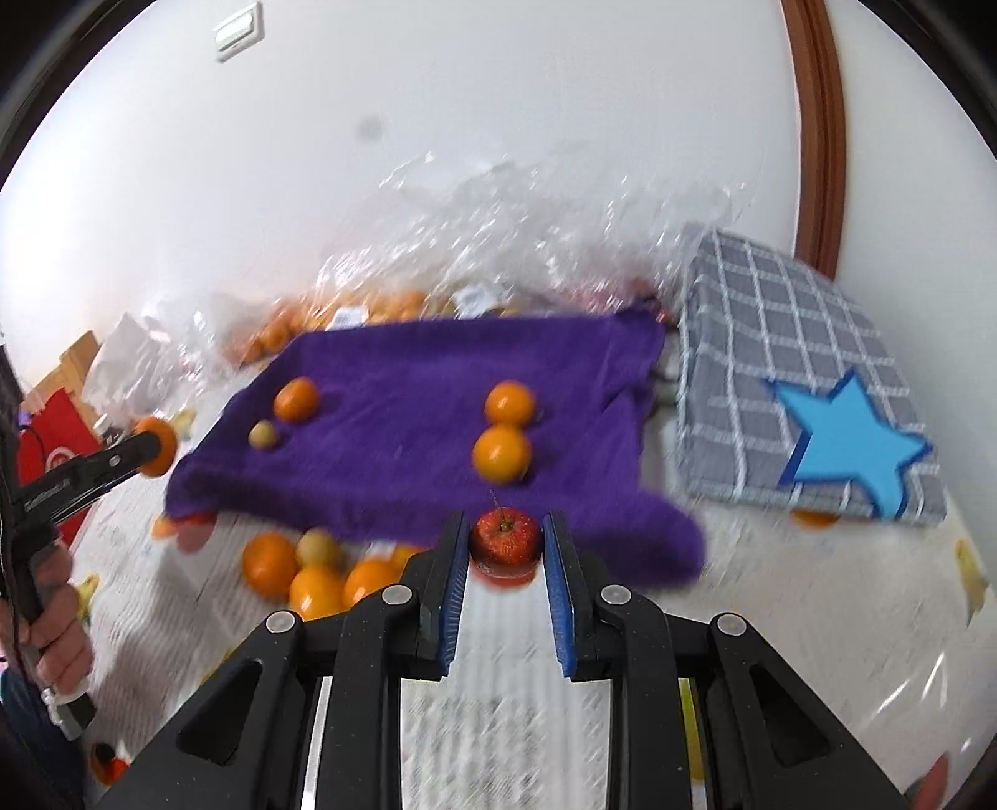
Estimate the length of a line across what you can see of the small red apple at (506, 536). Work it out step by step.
Physical span ≈ 2.1 cm
Edges: (506, 507), (506, 577)
Span in pixels = 577 − 507 = 70 px
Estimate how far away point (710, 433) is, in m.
0.22
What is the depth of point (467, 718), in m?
0.14
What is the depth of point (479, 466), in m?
0.23
